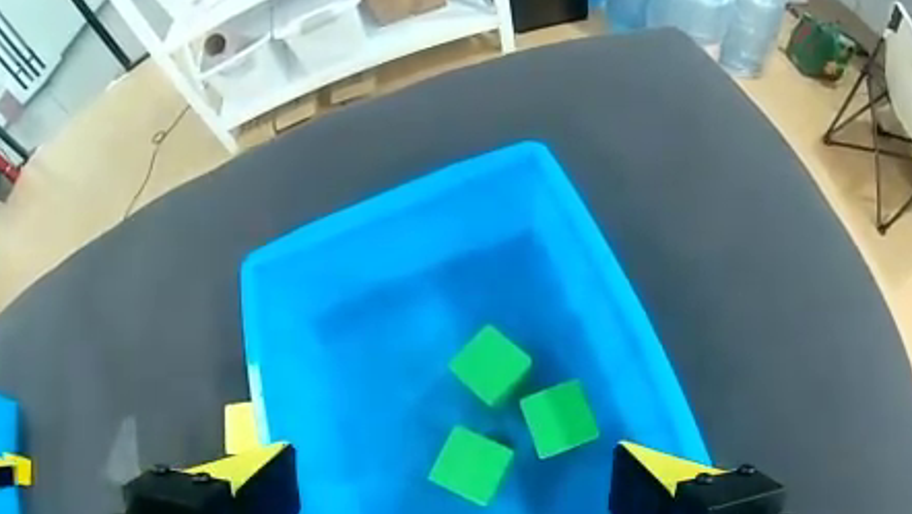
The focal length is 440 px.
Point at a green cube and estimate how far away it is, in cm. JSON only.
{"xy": [560, 415], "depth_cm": 18.8}
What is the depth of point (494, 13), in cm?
130.7
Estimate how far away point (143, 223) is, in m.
0.355
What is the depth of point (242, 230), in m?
0.317
